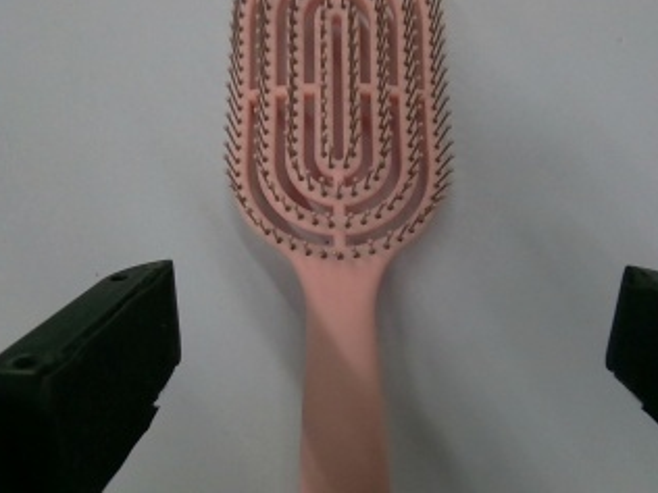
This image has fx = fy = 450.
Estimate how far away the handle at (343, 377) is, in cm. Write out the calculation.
True size: about 2.1 cm
Endpoints: (307, 378), (379, 377)
Size in the image = sqrt((379 - 307)^2 + (378 - 377)^2) = 72 px
Distance from the camera = focal length * true size / size in the image = 450 * 2.1 / 72 = 13.1 cm
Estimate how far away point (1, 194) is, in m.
0.150
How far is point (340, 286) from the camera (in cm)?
13.2
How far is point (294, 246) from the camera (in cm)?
13.6
